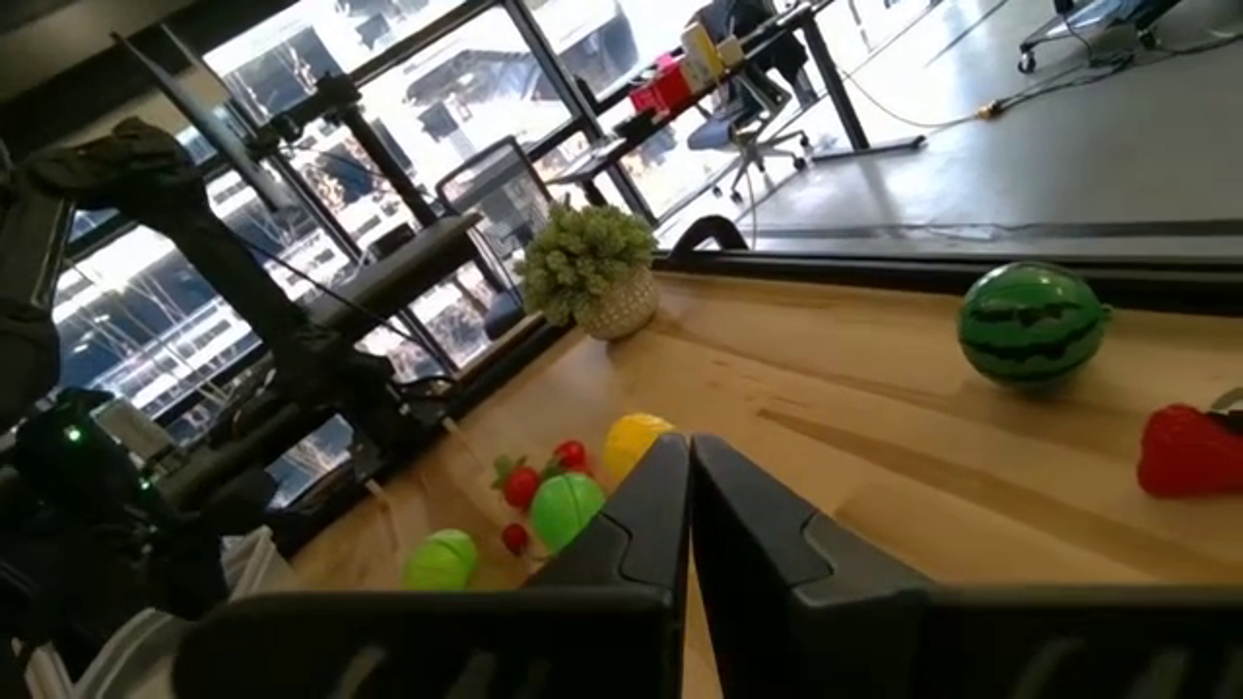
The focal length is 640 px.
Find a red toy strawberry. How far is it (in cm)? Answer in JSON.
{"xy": [1193, 439], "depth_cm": 22.5}
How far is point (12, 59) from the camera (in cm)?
271.0
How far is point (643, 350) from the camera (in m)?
0.63
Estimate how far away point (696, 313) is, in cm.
63.0
